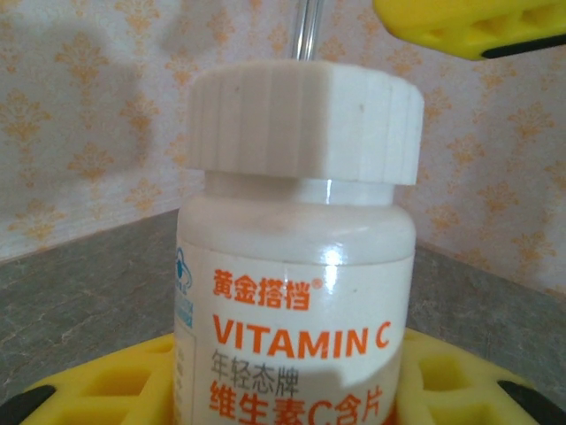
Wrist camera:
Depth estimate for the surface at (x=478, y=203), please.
approximately 22.9 inches
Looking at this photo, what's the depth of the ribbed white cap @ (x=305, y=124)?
approximately 1.8 inches
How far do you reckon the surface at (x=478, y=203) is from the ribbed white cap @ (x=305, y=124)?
approximately 24.9 inches
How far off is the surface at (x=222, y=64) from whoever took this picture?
approximately 22.1 inches
